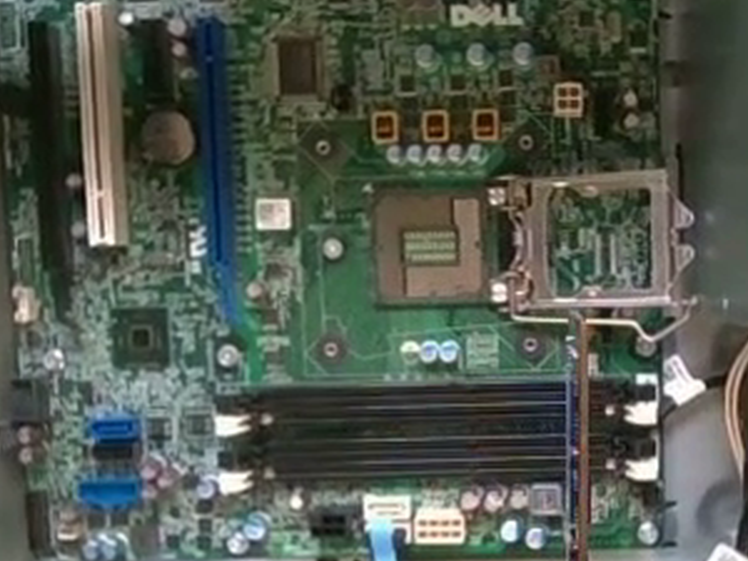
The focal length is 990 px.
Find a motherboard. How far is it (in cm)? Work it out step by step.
Position in the image: (325, 190)
Endpoints: (12, 237), (671, 227)
Size in pixels = √((671 - 12)² + (237 - 227)²) = 659 px
Real size ≈ 24.5 cm
Distance = focal length × real size / size in pixels = 990 × 24.5 / 659 = 36.8 cm
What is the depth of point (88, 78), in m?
0.35
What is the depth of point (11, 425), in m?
0.37
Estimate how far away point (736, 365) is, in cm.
36.6
